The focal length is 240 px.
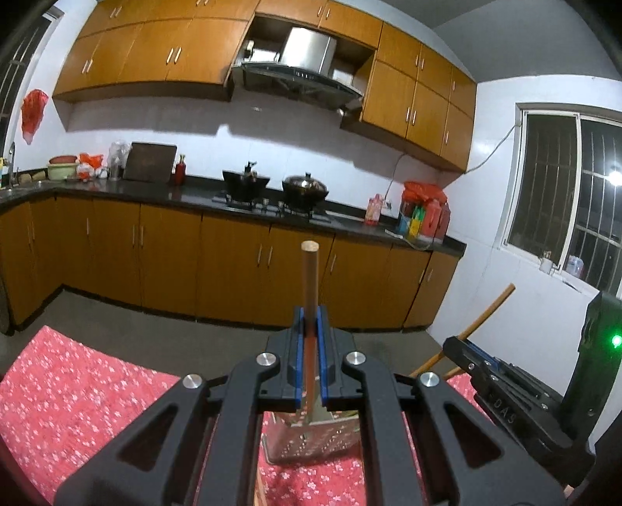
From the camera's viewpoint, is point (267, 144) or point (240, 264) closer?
point (240, 264)

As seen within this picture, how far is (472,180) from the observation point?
5.402 ft

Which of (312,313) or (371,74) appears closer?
(312,313)

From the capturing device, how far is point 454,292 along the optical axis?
174.0cm

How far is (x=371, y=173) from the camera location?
189.9 cm

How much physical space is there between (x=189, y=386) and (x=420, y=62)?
7.166 ft

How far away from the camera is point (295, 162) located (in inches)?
68.08

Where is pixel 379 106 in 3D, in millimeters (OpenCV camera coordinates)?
(478, -1011, 1369)

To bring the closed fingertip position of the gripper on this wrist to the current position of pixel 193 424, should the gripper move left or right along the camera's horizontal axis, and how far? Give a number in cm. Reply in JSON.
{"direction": "left", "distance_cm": 3.3}

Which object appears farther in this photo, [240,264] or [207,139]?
[207,139]

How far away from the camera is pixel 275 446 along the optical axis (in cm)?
21.8

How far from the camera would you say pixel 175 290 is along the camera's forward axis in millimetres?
1266

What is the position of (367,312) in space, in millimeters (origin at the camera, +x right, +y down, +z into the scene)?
(417, 422, 1655)

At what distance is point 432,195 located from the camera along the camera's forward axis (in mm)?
1827

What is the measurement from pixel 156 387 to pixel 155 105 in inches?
76.47

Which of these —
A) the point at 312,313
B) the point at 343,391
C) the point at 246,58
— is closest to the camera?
the point at 343,391

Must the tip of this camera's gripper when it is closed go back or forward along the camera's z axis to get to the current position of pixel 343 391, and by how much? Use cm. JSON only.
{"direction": "back", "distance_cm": 6.2}

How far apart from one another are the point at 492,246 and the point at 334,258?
124.5cm

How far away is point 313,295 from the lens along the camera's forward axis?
0.329 ft

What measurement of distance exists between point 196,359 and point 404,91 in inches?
86.66

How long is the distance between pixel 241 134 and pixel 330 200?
2.866 ft

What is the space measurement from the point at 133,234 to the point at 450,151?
2.36 metres

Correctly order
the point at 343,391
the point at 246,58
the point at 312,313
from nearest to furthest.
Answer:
the point at 343,391
the point at 312,313
the point at 246,58

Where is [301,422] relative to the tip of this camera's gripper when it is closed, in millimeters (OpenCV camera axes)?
(-9, 133, 65)

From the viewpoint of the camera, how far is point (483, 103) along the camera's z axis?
4.675 ft

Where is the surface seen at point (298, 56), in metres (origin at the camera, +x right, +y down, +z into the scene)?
(-0.075, -1.308, 1.185)

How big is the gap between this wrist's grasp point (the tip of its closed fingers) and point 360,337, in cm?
170.3
